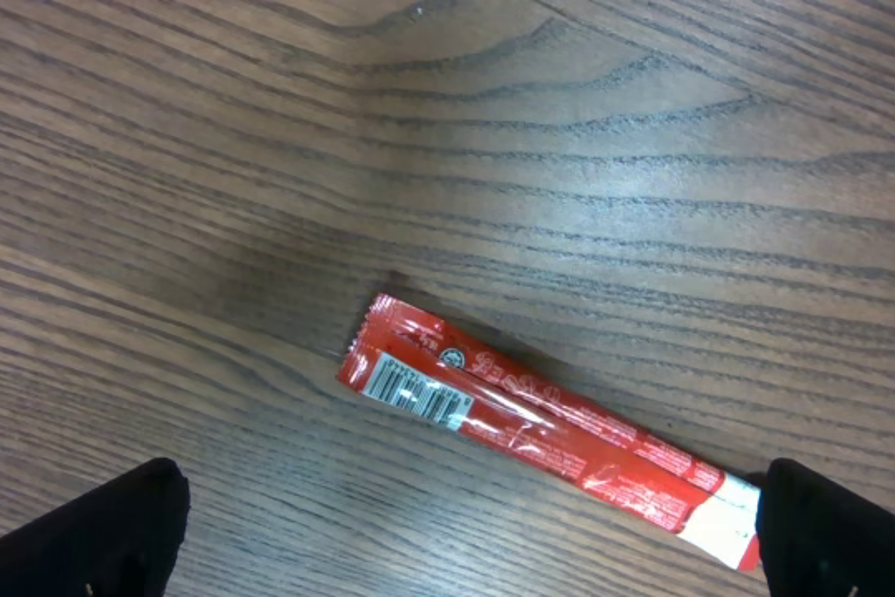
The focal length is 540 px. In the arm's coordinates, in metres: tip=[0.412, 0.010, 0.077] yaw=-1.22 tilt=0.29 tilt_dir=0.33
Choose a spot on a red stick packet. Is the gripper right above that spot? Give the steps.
Red stick packet: at (393, 372)
Spot straight below the gripper: (459, 369)
Gap right in the picture ≈ -0.021 m
Gap up in the picture ≈ -0.001 m
Picture right, in the arm's axes = (cos(yaw), sin(yaw)) = (cos(-1.22), sin(-1.22)) = (0.344, -0.939)
Picture up, in the arm's axes = (-sin(yaw), cos(yaw)) = (0.939, 0.344)
Move = gap right × picture right + gap up × picture up = -0.021 × (0.344, -0.939) + (-0.001) × (0.939, 0.344) = (-0.008, 0.019) m
Goal = tip + move = (0.412, 0.010) + (-0.008, 0.019) = (0.404, 0.029) m
Distance to move = √((-0.008)² + 0.019²) = 0.021 m
Lined up (within 0.02 m)? 0.021 ≥ 0.02, so no
